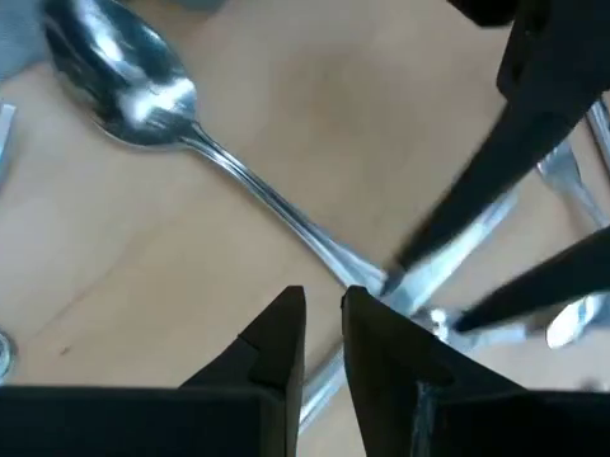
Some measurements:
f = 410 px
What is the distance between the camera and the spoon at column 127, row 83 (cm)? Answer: About 13.6 cm.
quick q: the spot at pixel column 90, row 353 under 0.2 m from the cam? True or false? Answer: True.
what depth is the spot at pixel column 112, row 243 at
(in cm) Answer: 14.1 cm, roughly.
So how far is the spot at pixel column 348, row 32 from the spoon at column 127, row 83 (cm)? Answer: Around 10.0 cm, point to point.
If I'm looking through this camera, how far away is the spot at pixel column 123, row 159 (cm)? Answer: 14.4 cm, roughly.
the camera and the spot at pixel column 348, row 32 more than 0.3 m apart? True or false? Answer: False.
